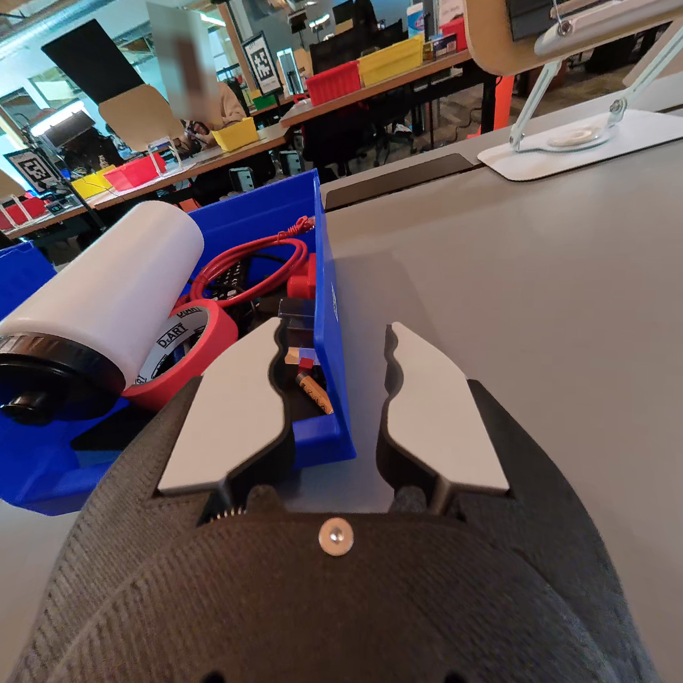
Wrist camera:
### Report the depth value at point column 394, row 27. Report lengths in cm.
Roughly 207.3 centimetres.

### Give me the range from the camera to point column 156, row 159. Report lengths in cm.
163.5 centimetres, roughly.

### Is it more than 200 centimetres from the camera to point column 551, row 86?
Yes

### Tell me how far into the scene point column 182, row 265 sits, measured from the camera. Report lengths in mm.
244 millimetres, roughly.

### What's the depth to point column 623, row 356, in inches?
I'd say 7.1 inches.

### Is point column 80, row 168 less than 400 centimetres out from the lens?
Yes

